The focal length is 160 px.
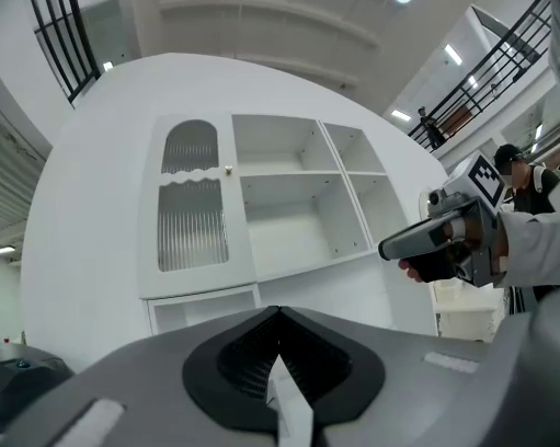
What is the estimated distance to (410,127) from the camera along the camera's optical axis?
441.5 cm

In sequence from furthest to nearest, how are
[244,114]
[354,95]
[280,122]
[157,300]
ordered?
[354,95], [280,122], [244,114], [157,300]

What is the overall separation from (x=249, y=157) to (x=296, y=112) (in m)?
0.585

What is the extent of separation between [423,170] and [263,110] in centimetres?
161.8

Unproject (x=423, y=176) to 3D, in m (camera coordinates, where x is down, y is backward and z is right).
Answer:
(-0.461, -1.292, 1.393)

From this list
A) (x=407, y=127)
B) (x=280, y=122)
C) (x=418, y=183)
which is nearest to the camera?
(x=280, y=122)

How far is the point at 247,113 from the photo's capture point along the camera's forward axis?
23.93 inches

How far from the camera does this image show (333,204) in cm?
68.1

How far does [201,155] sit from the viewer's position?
0.477 meters

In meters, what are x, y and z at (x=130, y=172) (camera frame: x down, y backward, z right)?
(-0.254, -0.619, -0.720)

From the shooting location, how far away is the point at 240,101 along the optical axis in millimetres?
963

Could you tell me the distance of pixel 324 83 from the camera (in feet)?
12.195

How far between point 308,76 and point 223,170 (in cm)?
498.4

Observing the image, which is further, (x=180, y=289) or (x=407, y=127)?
(x=407, y=127)

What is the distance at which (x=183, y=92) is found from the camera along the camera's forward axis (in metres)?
0.886

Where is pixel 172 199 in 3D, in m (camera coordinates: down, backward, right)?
(-0.068, -0.410, -0.299)

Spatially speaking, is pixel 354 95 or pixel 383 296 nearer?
pixel 383 296

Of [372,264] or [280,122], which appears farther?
[372,264]

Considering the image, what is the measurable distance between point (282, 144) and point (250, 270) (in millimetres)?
675

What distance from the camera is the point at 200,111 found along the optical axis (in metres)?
0.849

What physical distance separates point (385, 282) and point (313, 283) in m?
0.432

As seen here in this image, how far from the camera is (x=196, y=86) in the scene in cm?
94.0

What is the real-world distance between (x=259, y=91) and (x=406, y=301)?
5.383 ft
